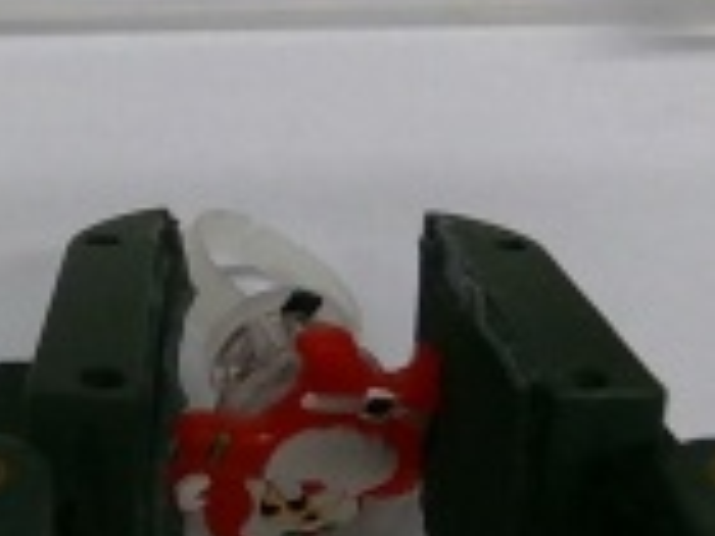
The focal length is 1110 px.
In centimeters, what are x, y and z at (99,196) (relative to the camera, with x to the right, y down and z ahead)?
(-2.9, -0.8, 12.1)

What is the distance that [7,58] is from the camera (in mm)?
128

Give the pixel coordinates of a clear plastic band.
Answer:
(227,293)

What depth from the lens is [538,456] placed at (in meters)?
0.08

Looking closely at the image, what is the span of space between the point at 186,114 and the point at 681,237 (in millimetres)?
60

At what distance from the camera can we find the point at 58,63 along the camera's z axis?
0.13 meters

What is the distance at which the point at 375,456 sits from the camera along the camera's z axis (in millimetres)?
93

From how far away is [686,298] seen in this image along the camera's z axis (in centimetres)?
13.2

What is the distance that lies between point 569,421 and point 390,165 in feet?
0.20

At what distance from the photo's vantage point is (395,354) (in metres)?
0.11

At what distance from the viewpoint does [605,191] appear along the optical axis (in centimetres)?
13.8

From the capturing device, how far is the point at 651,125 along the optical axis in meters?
0.14

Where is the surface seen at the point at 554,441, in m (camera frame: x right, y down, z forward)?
(0.013, 0.012, 0.076)

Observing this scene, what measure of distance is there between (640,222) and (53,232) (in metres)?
0.07
